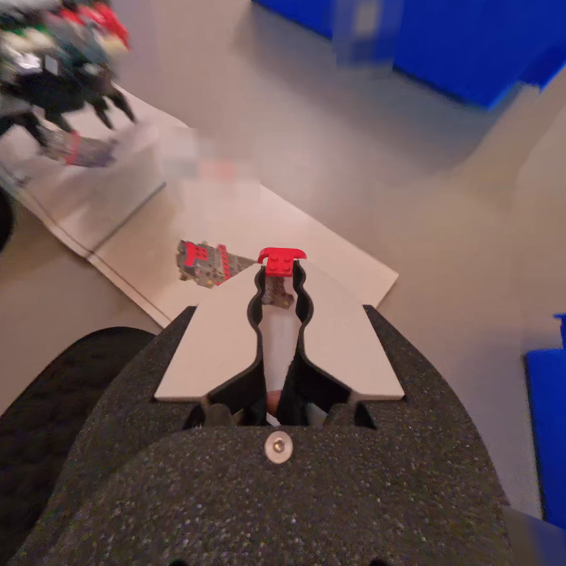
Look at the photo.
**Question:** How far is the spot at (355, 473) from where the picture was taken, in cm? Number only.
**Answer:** 4.6

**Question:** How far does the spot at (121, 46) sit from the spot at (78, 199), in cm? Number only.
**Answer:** 12.0

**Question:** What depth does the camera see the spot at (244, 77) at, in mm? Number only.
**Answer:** 221

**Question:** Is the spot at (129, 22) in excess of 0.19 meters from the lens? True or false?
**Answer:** True

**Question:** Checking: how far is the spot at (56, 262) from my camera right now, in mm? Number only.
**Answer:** 178

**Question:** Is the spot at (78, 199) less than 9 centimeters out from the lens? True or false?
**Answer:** False

